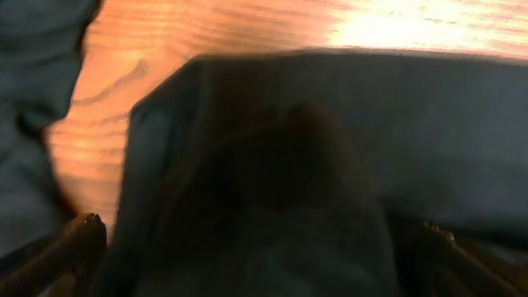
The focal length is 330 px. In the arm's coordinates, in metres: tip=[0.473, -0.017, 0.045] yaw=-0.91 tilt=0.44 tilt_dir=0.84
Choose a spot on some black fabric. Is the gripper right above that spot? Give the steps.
Black fabric: at (11, 36)
Going straight down, the gripper lands at: (268, 192)
Offset right in the image ≈ -0.104 m
Offset up in the image ≈ 0.066 m
Image right, in the arm's axes = (cos(yaw), sin(yaw)) = (cos(-0.91), sin(-0.91)) = (0.614, -0.790)
Image up, in the arm's axes = (-sin(yaw), cos(yaw)) = (0.790, 0.614)
Move = offset right × image right + offset up × image up = -0.104 × (0.614, -0.790) + 0.066 × (0.790, 0.614) = (-0.012, 0.123) m
Target = tip + move = (0.473, -0.017) + (-0.012, 0.123) = (0.461, 0.106) m
Length of the move = √((-0.012)² + 0.123²) = 0.124 m
Lined up (within 0.02 m)? 0.124 ≥ 0.02, so no
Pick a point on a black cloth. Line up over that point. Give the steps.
Black cloth: at (460, 122)
Going straight down, the gripper lands at: (268, 192)
Offset right in the image ≈ 0.081 m
Offset up in the image ≈ 0.032 m
Image right, in the arm's axes = (cos(yaw), sin(yaw)) = (cos(-0.91), sin(-0.91)) = (0.614, -0.790)
Image up, in the arm's axes = (-sin(yaw), cos(yaw)) = (0.790, 0.614)
Move = offset right × image right + offset up × image up = 0.081 × (0.614, -0.790) + 0.032 × (0.790, 0.614) = (0.075, -0.044) m
Target = tip + move = (0.473, -0.017) + (0.075, -0.044) = (0.548, -0.061) m
Length of the move = √(0.075² + (-0.044)²) = 0.087 m
Lined up before the move (within 0.02 m)? 0.087 ≥ 0.02, so no
